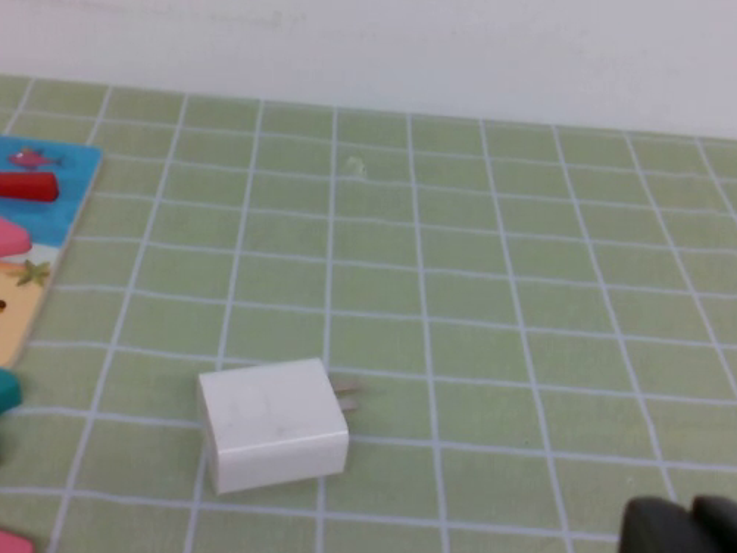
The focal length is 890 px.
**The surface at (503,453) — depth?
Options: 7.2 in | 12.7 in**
12.7 in

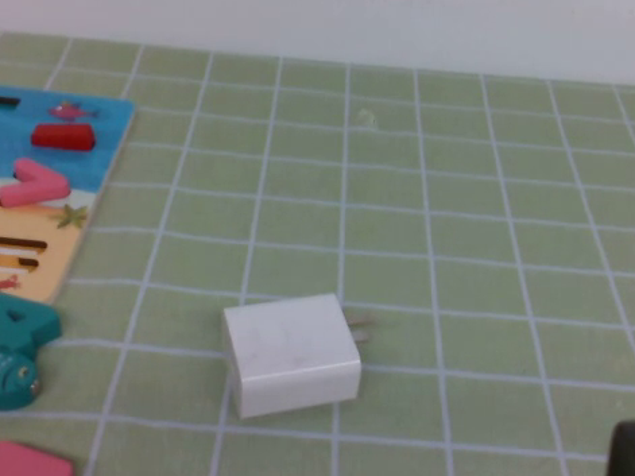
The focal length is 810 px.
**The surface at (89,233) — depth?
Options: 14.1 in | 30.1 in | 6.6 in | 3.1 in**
14.1 in

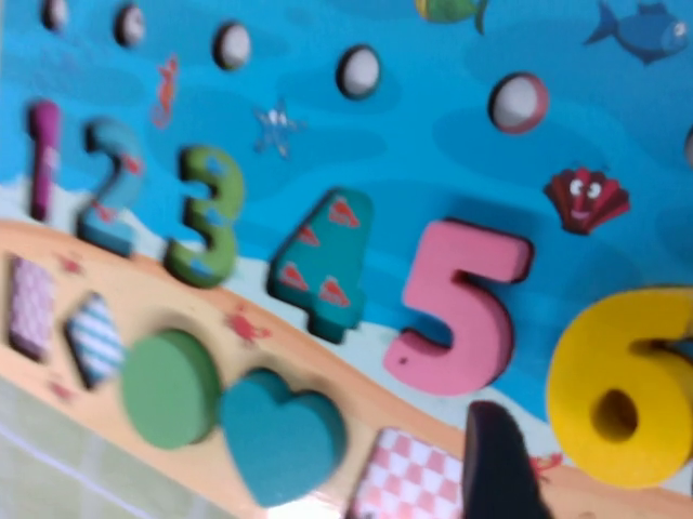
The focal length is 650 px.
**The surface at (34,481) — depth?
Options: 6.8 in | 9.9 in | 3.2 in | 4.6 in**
9.9 in

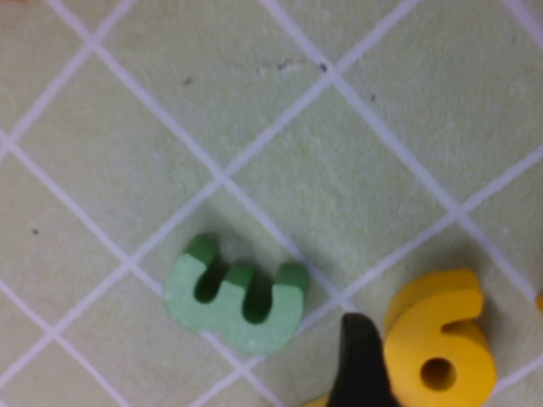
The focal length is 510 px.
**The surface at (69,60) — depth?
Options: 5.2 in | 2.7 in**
5.2 in

